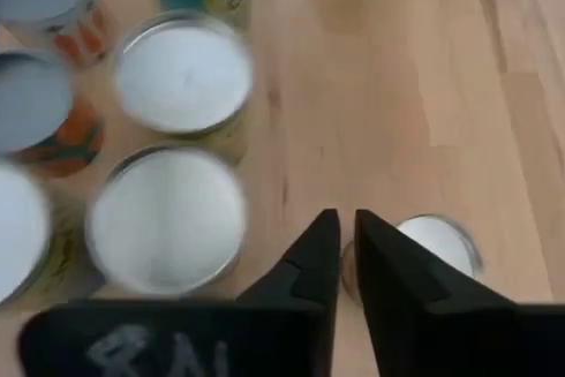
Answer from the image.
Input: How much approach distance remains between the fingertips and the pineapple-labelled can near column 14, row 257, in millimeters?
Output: 36mm
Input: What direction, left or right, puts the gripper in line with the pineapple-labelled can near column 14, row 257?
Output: left
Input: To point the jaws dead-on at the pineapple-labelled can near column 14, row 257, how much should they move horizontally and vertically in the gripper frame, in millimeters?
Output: left 134mm, then down 34mm
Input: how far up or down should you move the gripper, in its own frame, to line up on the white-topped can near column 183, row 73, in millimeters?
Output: up 35mm
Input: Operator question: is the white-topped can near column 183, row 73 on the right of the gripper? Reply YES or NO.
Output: NO
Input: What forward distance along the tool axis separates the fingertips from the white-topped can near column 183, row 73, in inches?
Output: 3.9in
